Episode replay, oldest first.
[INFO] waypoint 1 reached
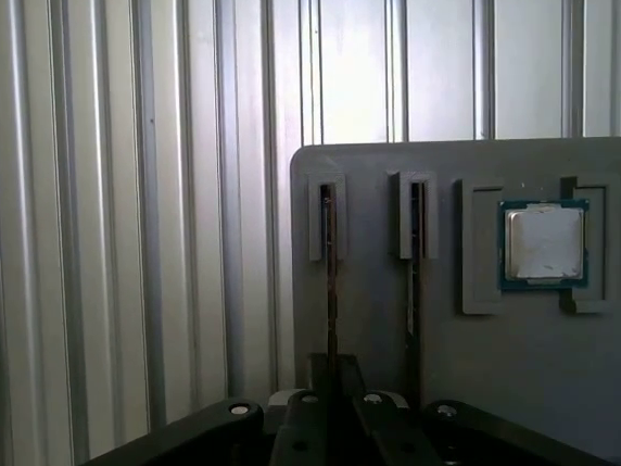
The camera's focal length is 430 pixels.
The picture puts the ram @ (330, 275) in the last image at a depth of 0.183 m.
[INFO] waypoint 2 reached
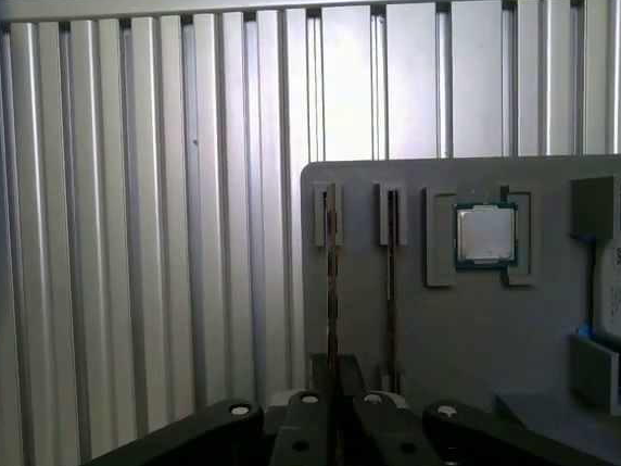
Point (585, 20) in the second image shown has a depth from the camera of 0.255 m.
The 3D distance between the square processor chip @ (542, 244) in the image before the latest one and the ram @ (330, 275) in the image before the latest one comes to 0.088 m.
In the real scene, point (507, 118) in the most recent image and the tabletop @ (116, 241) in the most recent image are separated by 0.254 m, point to point.
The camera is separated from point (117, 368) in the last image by 0.274 m.
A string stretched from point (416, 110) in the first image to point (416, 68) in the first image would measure 0.019 m.
